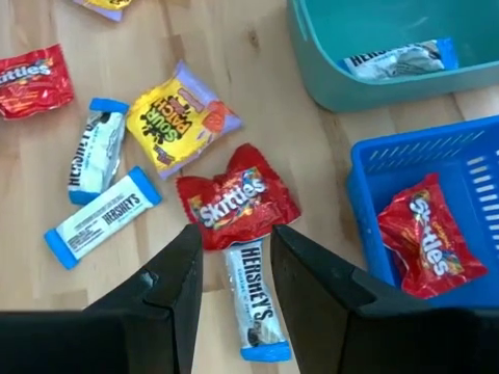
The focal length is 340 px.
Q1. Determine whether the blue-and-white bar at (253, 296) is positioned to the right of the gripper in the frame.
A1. Yes.

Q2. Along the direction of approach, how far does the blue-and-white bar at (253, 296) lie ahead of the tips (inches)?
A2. 3.9 inches.

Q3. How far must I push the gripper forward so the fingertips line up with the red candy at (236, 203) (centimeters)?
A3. 12.8 centimeters.

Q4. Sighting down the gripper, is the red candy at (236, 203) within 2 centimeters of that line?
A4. No.

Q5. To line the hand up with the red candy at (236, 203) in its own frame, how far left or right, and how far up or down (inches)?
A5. 0.2 inches right, then 1.6 inches down.

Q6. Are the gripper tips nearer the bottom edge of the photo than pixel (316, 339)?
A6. No.

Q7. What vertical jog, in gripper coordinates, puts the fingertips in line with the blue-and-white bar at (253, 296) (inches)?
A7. 3.9 inches down.

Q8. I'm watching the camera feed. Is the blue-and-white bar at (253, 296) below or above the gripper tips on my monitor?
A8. Below.

